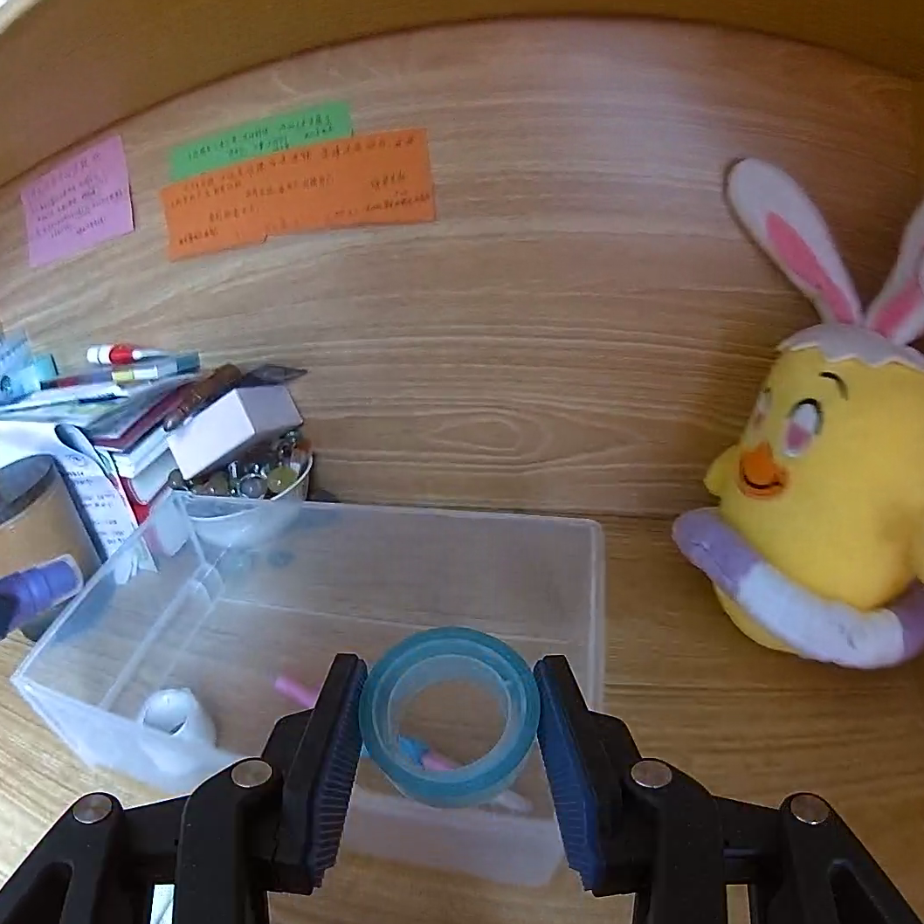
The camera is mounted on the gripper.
<question>After the blue tape roll and the yellow plush chick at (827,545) trade places, the yellow plush chick ends up on which side of where it started in the image, left or right?</question>
<answer>Left.</answer>
<question>Someone directly behind the camera, looking where it looks, wants to face the yellow plush chick. Should they turn right or left?</question>
<answer>Right.</answer>
